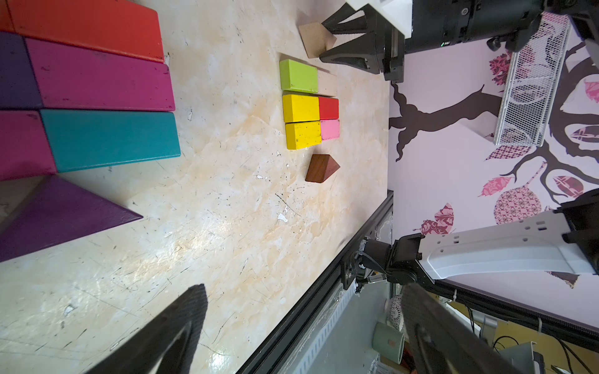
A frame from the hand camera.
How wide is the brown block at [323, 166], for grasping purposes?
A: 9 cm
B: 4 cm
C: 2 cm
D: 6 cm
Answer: B
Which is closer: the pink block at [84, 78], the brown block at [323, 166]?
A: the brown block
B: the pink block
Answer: B
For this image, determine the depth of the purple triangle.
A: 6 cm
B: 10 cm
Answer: B
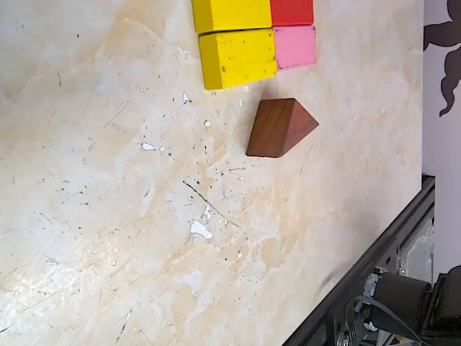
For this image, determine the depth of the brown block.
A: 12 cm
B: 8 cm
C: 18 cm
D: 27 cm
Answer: D
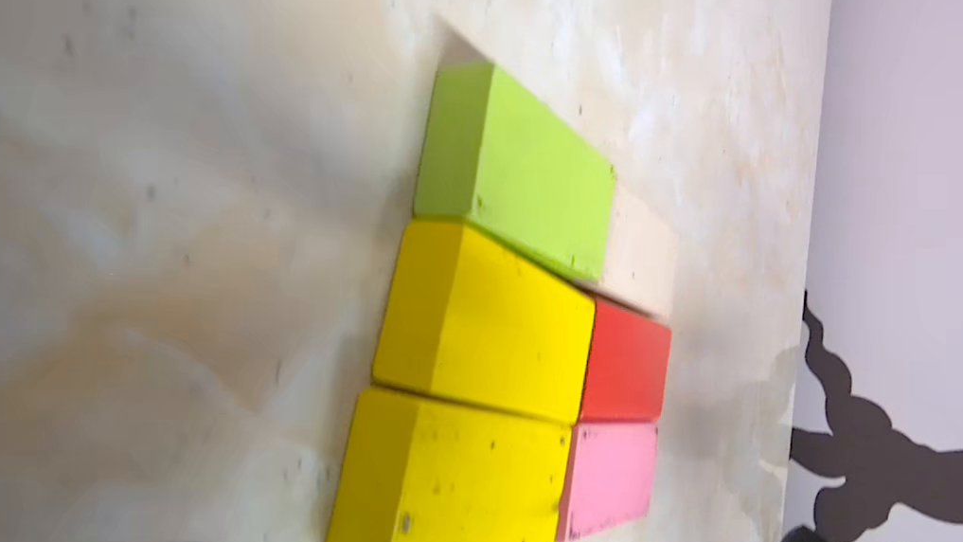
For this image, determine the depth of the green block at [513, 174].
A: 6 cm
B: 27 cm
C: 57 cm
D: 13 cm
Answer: D
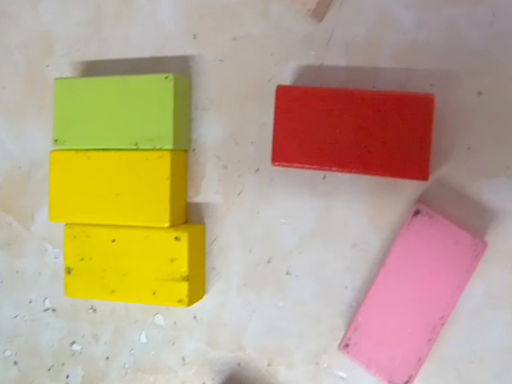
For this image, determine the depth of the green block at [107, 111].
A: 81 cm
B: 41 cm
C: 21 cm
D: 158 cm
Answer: C
